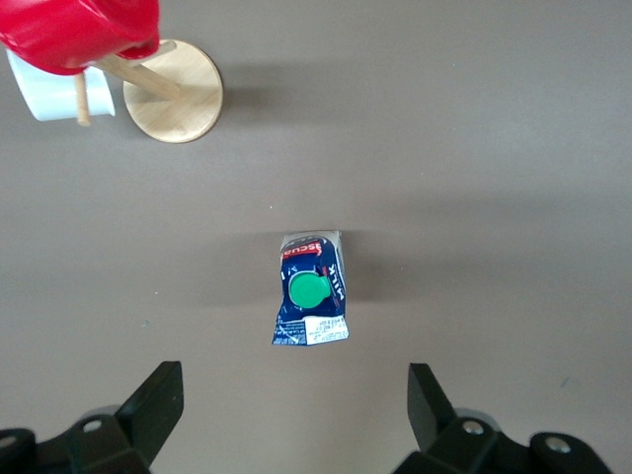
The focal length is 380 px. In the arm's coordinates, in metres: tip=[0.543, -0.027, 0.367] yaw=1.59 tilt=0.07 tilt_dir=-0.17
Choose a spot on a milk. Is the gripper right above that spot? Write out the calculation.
Milk: at (312, 291)
Where the gripper would land: (310, 280)
Offset right in the picture ~ 0.002 m
Offset up in the picture ~ -0.010 m
Picture right, in the arm's axes = (cos(yaw), sin(yaw)) = (cos(1.59), sin(1.59)) = (-0.019, 1.000)
Picture up, in the arm's axes = (-sin(yaw), cos(yaw)) = (-1.000, -0.019)
Move = offset right * picture right + offset up * picture up = 0.002 * (-0.019, 1.000) + (-0.010) * (-1.000, -0.019) = (0.010, 0.002) m
Target = tip + move = (0.543, -0.027) + (0.010, 0.002) = (0.553, -0.025) m
Distance to move = sqrt(0.010**2 + 0.002**2) = 0.010 m
Lined up (within 0.02 m)? 0.010 < 0.02, so yes
